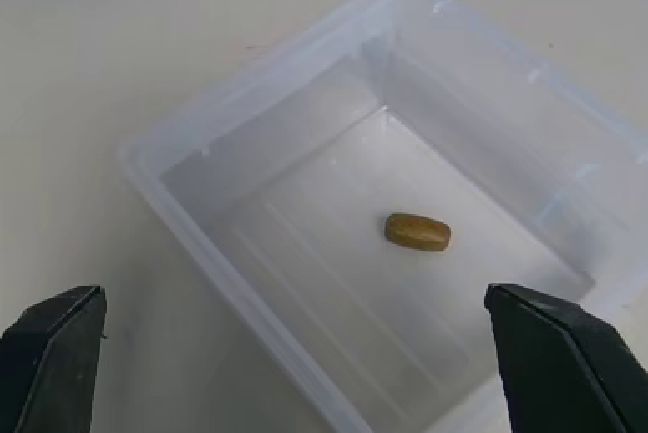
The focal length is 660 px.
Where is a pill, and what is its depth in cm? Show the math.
Position in the image: (420, 229)
Opposite edges: (383, 226), (450, 239)
Size in pixels = √((450 - 383)² + (239 - 226)²) = 68 px
Physical size ≈ 2.0 cm
Depth = focal length × physical size / size in pixels = 660 × 2.0 / 68 = 19.4 cm
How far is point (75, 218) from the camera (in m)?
0.22
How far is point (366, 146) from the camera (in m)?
0.22
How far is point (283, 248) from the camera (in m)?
0.20
